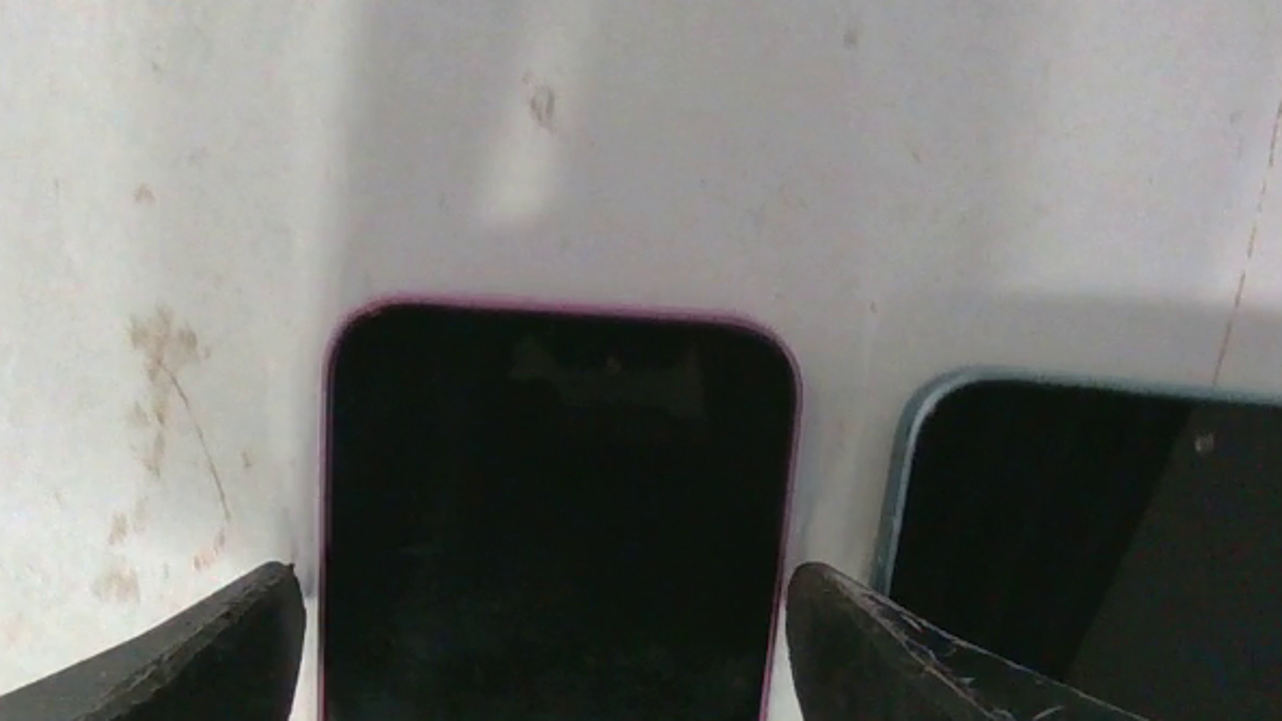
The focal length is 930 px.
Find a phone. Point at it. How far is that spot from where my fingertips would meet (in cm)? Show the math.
Where the fingertips would meet: at (540, 586), depth ≈ 14.9 cm
Phone: at (560, 445), depth ≈ 14.3 cm
Forward = object depth − fingertip depth = 14.3 − 14.9 = -0.6 cm
Right of the fingertips ≈ 0.3 cm
Down from the fingertips ≈ -2.2 cm
Distance = √(forward² + right² + down²) = √((-0.6)² + 0.3² + (-2.2)²) = 2.3 cm
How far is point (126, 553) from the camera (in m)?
0.155
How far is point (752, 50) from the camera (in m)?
0.140
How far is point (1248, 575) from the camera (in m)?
0.142
